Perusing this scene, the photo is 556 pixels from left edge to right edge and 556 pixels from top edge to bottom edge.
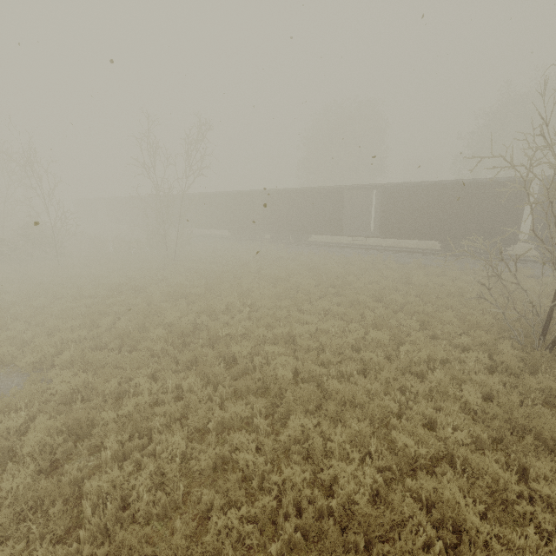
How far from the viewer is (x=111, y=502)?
4340 mm

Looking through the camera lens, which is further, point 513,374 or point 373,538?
point 513,374

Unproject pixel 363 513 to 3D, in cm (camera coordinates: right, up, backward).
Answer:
(114, -315, -371)

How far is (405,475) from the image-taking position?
4.66 metres

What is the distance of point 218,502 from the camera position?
4.21 metres

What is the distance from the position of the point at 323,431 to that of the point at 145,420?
12.0 ft

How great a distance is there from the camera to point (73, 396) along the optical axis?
6941 millimetres

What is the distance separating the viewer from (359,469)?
4.66 m

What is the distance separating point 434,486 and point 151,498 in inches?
178

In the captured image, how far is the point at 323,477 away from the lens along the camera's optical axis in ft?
14.7

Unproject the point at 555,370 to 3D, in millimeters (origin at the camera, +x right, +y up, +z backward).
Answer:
(7168, -2389, -7180)

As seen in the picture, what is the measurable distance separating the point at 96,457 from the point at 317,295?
976 centimetres

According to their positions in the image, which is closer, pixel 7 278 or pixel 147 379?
pixel 147 379

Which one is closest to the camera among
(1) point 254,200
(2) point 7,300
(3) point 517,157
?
(2) point 7,300

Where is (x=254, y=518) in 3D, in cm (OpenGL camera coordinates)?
(-35, -368, -425)

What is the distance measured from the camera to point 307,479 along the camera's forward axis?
428 centimetres

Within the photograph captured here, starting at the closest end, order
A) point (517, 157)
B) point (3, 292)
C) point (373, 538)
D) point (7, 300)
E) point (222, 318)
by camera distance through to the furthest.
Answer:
point (373, 538) < point (222, 318) < point (7, 300) < point (3, 292) < point (517, 157)

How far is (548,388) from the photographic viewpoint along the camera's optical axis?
6332mm

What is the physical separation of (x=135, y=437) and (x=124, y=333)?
4.55 m

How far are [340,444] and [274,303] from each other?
23.5 feet

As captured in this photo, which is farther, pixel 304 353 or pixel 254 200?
pixel 254 200

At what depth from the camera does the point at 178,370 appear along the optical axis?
7887mm
